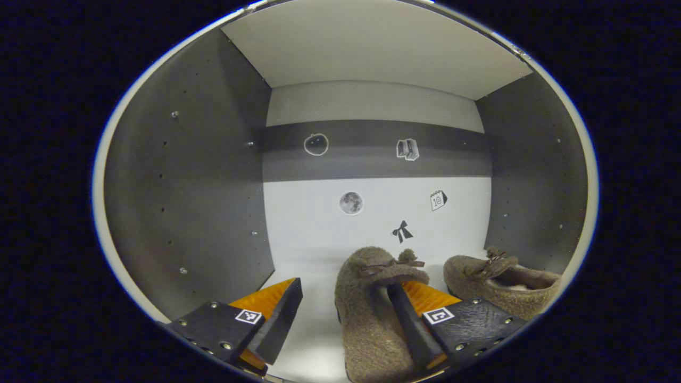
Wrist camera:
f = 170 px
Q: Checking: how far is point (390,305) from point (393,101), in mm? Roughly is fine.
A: about 361 mm
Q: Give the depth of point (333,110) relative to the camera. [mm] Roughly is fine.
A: about 280 mm
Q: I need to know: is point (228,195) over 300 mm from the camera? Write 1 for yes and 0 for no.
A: 0
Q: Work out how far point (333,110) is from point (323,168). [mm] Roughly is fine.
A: about 127 mm
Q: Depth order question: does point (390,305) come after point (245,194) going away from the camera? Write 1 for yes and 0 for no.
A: 0
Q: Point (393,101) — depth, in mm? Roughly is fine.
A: about 279 mm
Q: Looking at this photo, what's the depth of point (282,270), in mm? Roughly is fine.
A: about 306 mm
